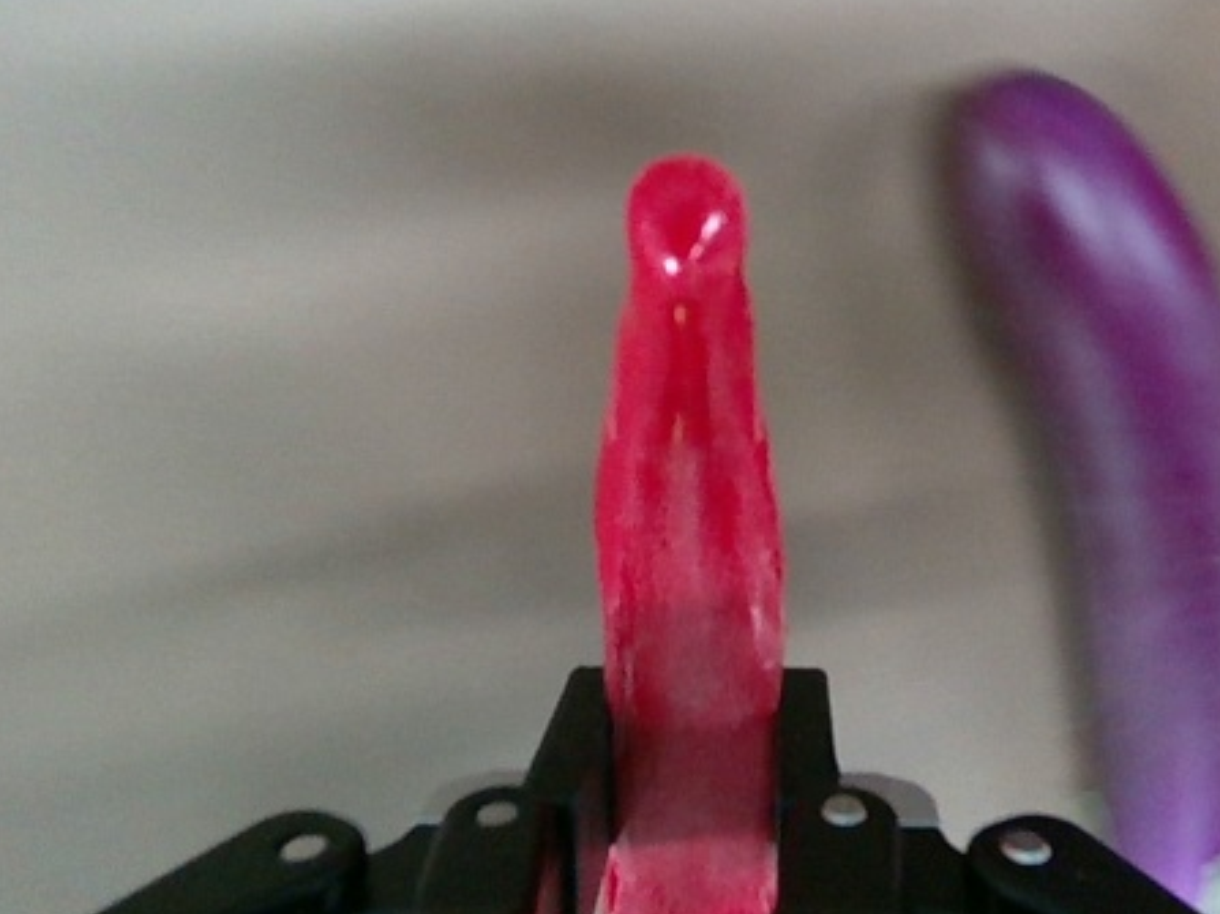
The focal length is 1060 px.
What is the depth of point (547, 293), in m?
0.199
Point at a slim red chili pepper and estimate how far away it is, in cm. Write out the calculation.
Pixel: (686, 481)
Opposite edges: (599, 564), (784, 564)
Apparent size = 784 - 599 = 185 px
Physical size ≈ 2.5 cm
Distance = focal length · physical size / apparent size = 1060 · 2.5 / 185 = 14.3 cm
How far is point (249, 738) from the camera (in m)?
0.220
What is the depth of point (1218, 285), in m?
0.196
